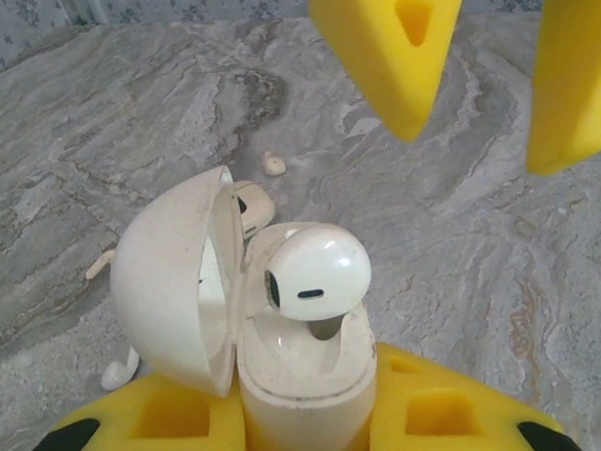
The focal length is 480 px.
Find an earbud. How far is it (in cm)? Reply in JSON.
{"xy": [319, 273], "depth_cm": 6.6}
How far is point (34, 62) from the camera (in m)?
0.615
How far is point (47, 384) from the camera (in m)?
0.276
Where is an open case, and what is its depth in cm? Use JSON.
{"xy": [301, 382], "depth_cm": 6.3}
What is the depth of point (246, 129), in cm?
43.7
